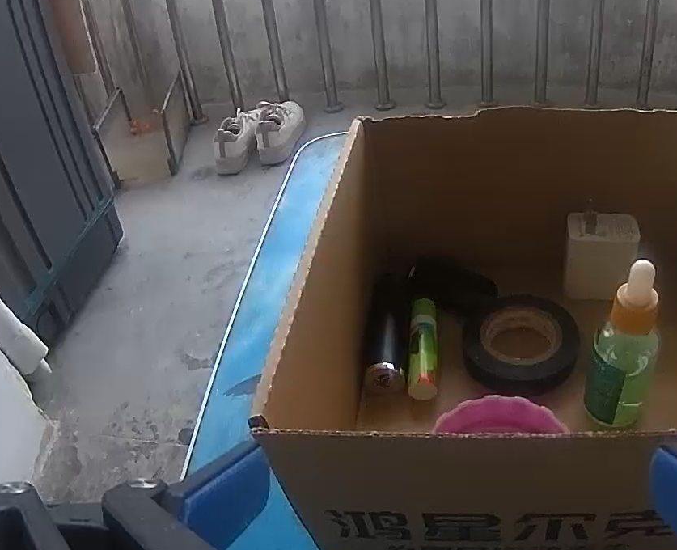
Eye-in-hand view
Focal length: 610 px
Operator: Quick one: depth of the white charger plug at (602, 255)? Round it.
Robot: about 0.33 metres
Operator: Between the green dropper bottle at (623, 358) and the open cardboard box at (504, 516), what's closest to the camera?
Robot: the open cardboard box
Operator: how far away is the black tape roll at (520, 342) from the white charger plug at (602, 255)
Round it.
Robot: about 0.07 metres
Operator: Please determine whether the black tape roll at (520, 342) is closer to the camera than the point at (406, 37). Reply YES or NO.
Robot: YES
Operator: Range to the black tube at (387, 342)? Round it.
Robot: about 0.33 metres
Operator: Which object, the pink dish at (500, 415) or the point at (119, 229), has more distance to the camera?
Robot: the point at (119, 229)
